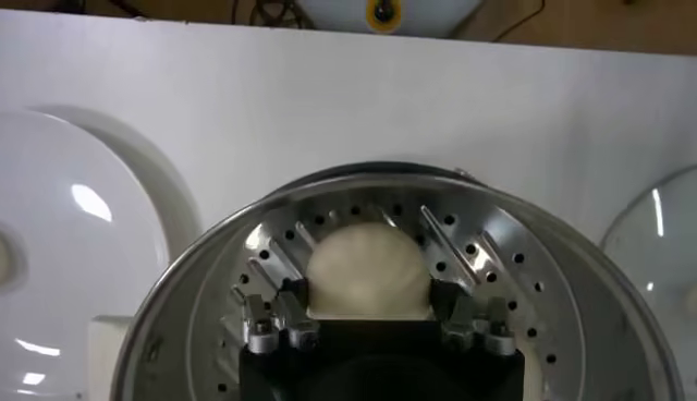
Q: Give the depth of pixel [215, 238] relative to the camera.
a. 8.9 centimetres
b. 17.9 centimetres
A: b
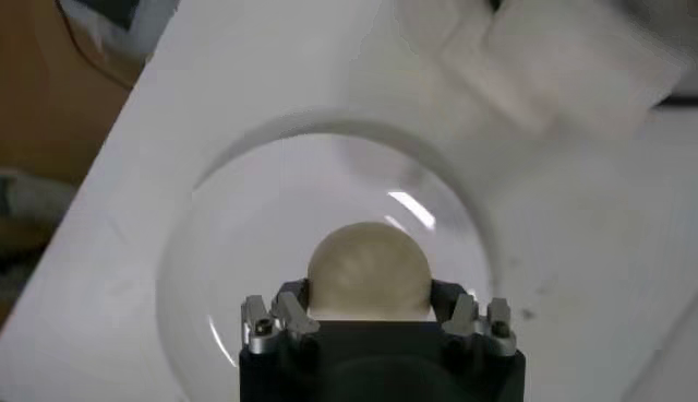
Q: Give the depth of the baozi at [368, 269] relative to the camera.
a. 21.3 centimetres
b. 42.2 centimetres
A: a
